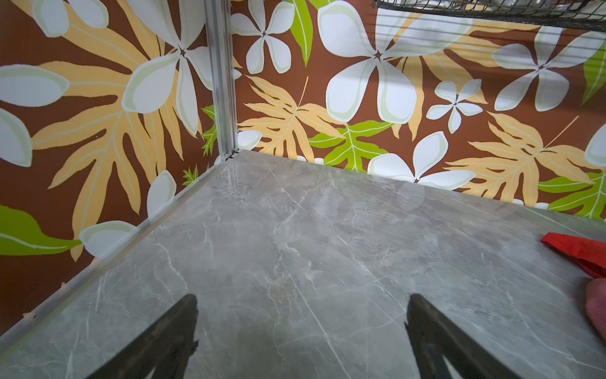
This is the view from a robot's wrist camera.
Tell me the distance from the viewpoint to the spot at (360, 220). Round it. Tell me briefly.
Depth: 14 in.
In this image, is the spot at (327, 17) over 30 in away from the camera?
no
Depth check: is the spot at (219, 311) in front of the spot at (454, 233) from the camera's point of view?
yes
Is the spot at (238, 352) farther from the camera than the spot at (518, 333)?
no
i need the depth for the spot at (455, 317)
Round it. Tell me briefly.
Close to 9 in.
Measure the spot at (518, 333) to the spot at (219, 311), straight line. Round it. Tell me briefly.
Just about 13 in.
